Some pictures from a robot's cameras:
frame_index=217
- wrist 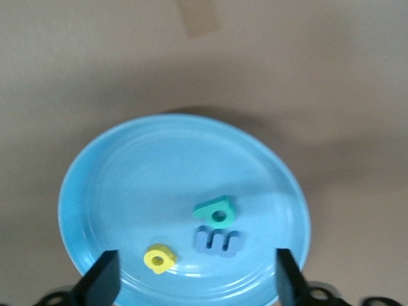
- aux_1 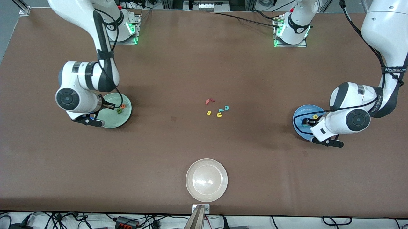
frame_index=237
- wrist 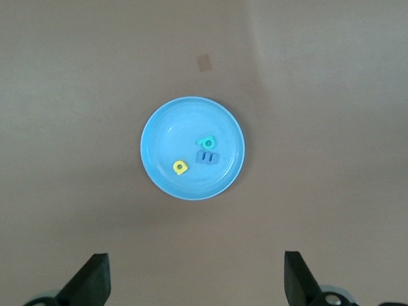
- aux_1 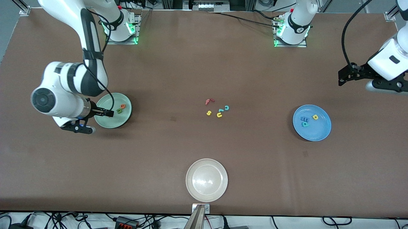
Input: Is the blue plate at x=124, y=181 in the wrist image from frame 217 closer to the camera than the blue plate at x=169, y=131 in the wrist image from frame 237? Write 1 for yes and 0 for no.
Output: 1
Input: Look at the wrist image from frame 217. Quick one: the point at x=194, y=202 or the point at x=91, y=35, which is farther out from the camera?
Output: The point at x=194, y=202
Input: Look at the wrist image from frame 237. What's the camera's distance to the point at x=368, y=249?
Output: About 58.5cm
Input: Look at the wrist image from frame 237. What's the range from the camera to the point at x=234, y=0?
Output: About 53.2cm
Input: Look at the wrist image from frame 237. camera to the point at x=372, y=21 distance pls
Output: About 51.6cm
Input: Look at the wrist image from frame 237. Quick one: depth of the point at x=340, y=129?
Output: About 55.3cm
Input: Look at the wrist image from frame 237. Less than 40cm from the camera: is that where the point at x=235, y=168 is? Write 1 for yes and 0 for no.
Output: 0
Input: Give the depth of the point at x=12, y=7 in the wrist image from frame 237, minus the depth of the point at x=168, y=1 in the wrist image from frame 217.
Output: 37.7cm
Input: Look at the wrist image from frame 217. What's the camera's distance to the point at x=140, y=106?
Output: About 22.4cm
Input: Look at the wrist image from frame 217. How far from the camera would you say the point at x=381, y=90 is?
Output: About 20.0cm
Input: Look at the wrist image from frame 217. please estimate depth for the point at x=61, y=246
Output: About 28.2cm
